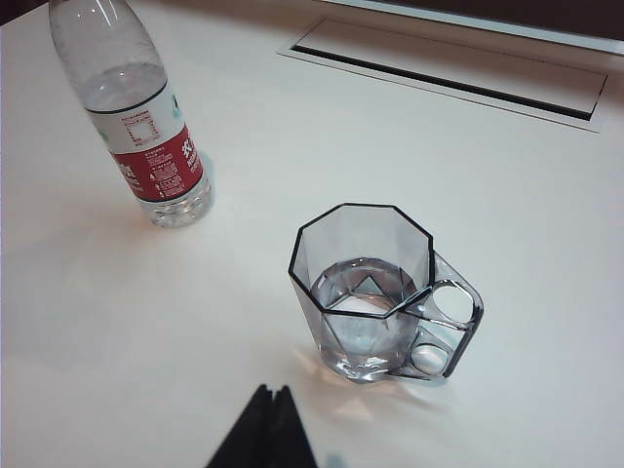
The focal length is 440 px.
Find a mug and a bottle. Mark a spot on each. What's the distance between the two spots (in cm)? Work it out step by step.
Mug: at (367, 270), depth: about 30.2 cm
Bottle: at (115, 73), depth: about 29.7 cm
Offset in the image plane: about 21.4 cm
Depth offset = 30.2 - 29.7 = 0.5 cm
Straight-line distance = sqrt(offset in the image plane^2 + depth offset^2) = sqrt(21.4^2 + 0.5^2) = 21.4 cm
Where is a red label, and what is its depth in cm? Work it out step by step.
Location: (161, 173)
Edge pixels: (127, 181), (197, 155)
Size in pixels = sqrt((197 - 127)^2 + (181 - 155)^2) = 75 px
Real size: about 6.0 cm
Depth = focal length * real size / size in pixels = 440 * 6.0 / 75 = 35.2 cm
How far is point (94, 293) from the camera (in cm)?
36.6
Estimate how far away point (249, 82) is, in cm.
55.7
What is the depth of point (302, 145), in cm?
46.7
